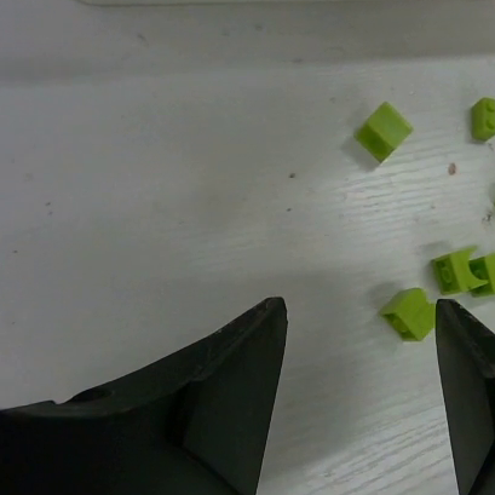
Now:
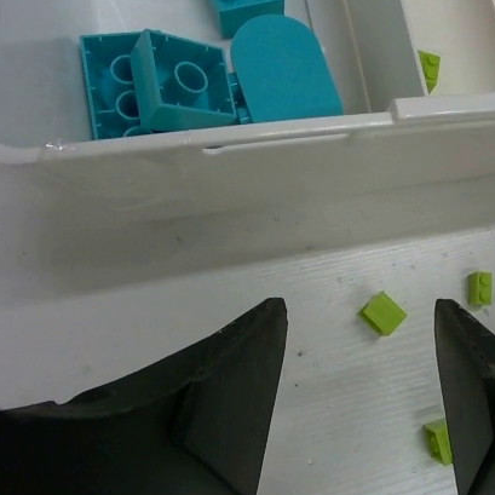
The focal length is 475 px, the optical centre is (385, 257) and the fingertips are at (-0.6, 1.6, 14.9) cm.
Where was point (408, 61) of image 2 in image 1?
out of view
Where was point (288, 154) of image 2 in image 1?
out of view
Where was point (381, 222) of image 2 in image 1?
[376, 38]
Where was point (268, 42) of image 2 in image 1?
out of view
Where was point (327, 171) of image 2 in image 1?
out of view
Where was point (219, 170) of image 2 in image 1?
out of view
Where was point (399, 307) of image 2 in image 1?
[405, 119]
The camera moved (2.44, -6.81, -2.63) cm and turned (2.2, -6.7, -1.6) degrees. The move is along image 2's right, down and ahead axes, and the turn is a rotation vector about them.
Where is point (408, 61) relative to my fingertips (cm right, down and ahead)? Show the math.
Match in image 1: out of view, so can't triangulate
Depth ≈ 18.0 cm
Right of the camera = (x - centre x) · depth / focal length = (408 - 385) · 18.0 / 475 = 0.9 cm
Down from the camera = (y - centre y) · depth / focal length = (61 - 257) · 18.0 / 475 = -7.4 cm
From the fingertips = (right, down, depth) - fingertips = (0.9, -7.4, 18.0) - (-0.6, 1.6, 14.9) = (1.5, -9.0, 3.1) cm
Between the fingers? no
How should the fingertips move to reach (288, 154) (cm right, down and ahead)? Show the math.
Match in image 1: out of view, so can't triangulate
Depth ≈ 15.3 cm
Right of the camera = (x - centre x) · depth / focal length = (288 - 385) · 15.3 / 475 = -3.1 cm
Down from the camera = (y - centre y) · depth / focal length = (154 - 257) · 15.3 / 475 = -3.3 cm
From the fingertips = (right, down, depth) - fingertips = (-3.1, -3.3, 15.3) - (-0.6, 1.6, 14.9) = (-2.5, -4.9, 0.4) cm
Between the fingers? no
